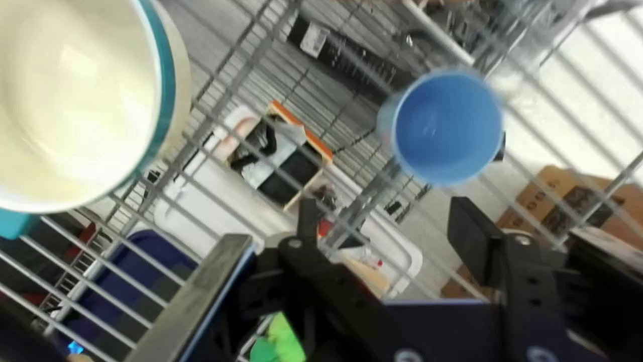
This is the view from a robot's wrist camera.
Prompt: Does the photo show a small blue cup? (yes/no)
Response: yes

